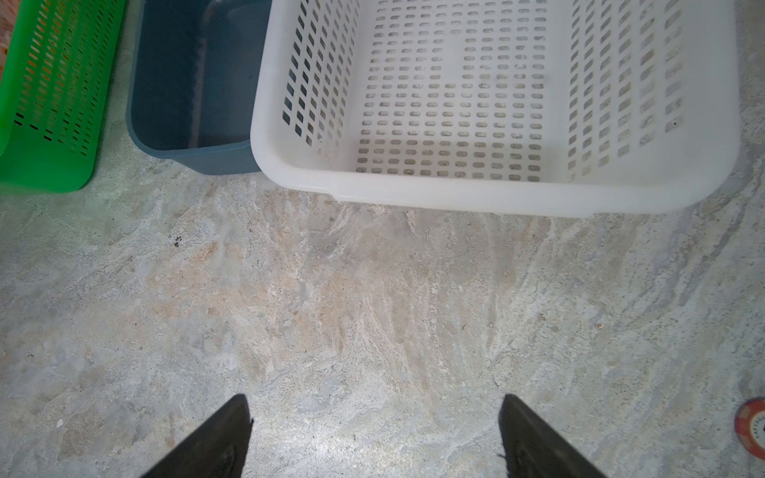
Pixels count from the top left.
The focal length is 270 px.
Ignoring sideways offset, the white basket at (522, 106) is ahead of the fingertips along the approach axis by 0.223 metres.
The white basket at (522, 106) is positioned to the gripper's right.
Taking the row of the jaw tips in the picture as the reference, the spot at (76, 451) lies below it.
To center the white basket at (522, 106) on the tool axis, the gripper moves 0.141 metres to the right and 0.089 metres up.
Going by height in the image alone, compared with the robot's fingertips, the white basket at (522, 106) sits higher.
